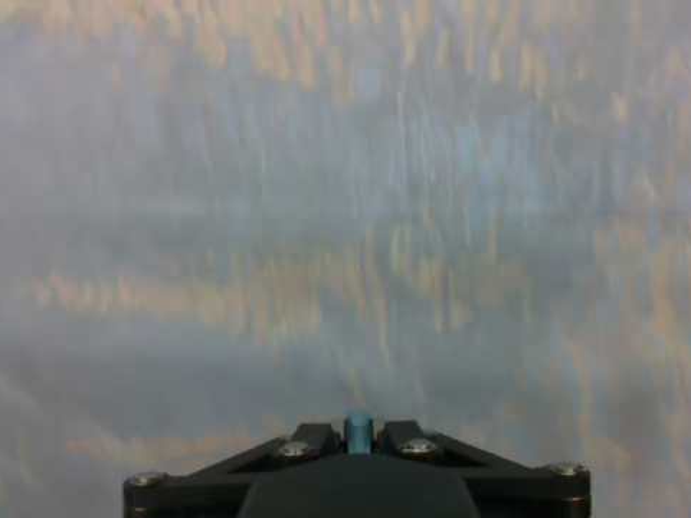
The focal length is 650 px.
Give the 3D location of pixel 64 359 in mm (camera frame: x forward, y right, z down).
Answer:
(349, -147, 52)

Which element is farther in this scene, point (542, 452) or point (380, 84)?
point (542, 452)

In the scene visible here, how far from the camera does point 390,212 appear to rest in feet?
0.994

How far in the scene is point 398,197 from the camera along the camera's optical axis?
299mm

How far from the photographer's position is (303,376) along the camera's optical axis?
1.163ft

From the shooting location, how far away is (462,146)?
0.285 metres

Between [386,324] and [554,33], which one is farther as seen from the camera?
[386,324]

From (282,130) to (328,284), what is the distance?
0.270 feet

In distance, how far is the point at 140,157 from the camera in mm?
289

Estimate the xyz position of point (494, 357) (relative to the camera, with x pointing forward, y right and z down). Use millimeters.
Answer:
(348, 80, 53)

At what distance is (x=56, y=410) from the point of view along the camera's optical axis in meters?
0.368

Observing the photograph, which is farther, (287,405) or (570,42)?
(287,405)

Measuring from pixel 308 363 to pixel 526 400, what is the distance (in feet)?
0.408

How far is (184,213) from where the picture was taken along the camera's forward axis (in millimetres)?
304

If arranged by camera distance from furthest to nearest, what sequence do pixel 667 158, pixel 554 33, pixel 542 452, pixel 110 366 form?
pixel 542 452 → pixel 110 366 → pixel 667 158 → pixel 554 33

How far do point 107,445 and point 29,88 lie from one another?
0.208 meters

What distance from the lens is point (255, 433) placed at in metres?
0.377

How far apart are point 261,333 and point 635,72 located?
0.214m

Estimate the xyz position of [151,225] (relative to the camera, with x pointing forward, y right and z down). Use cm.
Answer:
(30.7, -9.0, -1.6)

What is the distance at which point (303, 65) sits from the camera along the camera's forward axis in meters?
0.266

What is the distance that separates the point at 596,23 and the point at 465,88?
0.056 meters

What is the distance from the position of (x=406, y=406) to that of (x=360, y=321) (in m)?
0.064

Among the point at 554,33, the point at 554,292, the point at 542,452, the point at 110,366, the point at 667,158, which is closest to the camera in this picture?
the point at 554,33
